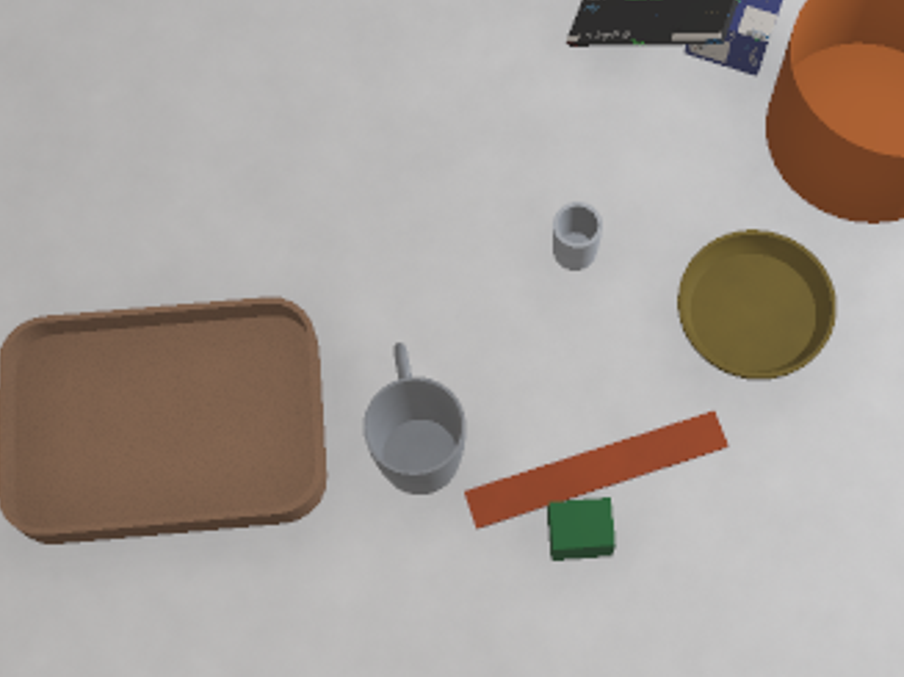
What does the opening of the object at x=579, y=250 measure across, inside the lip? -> 3.1 cm.
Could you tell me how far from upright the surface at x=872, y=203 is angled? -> 1°.
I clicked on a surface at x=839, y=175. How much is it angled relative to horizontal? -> 89°.
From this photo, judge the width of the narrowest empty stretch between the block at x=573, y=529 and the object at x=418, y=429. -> 7.2 cm.
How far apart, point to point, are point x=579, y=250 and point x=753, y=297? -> 14.8 cm.
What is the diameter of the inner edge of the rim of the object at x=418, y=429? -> 6.8 cm.
